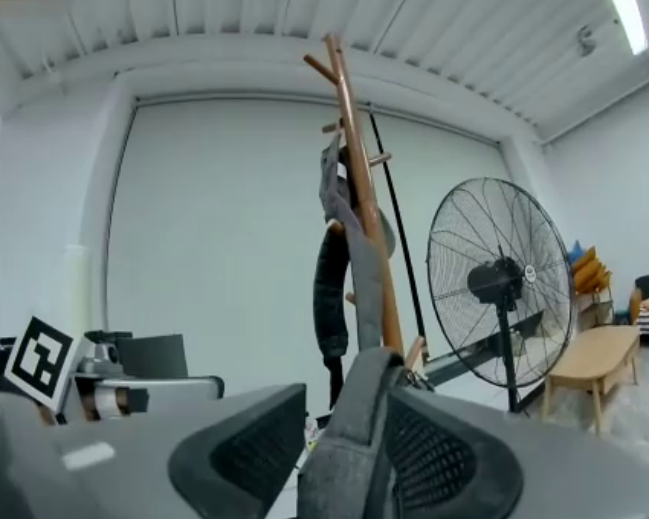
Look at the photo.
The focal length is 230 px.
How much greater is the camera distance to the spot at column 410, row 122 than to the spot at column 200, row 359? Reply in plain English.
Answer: 0.80m.
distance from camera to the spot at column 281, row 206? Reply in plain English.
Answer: It's about 1.32m away.
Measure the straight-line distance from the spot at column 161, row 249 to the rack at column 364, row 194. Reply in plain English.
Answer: The distance is about 1.18m.
